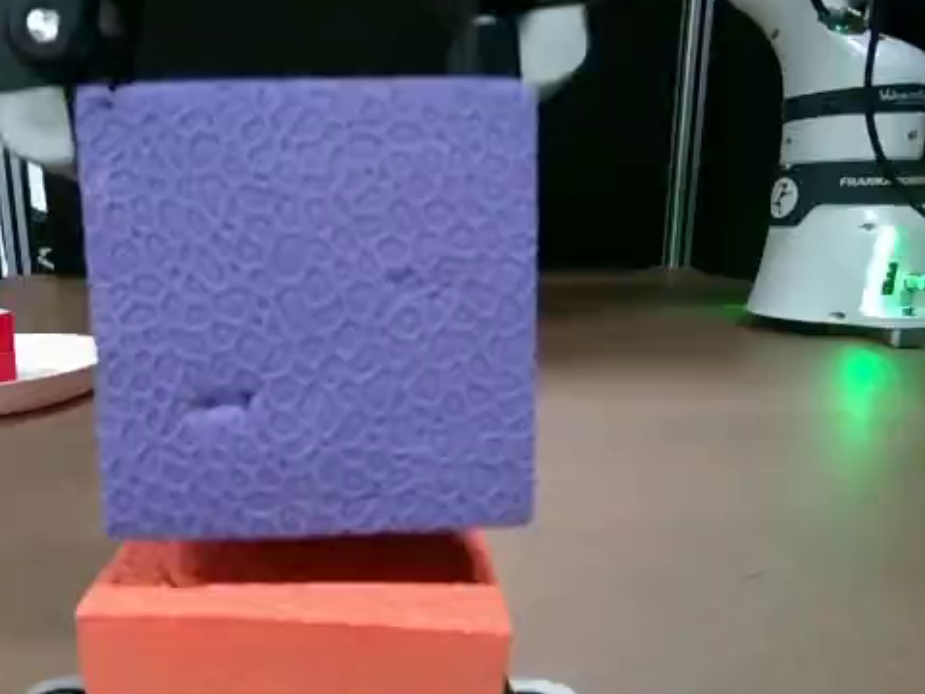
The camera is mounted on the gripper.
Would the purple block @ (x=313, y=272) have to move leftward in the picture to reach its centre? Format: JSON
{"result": "no"}
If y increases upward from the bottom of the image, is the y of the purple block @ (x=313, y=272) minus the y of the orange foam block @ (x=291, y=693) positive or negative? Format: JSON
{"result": "positive"}
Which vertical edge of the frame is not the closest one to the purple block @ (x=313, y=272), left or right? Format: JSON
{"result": "right"}
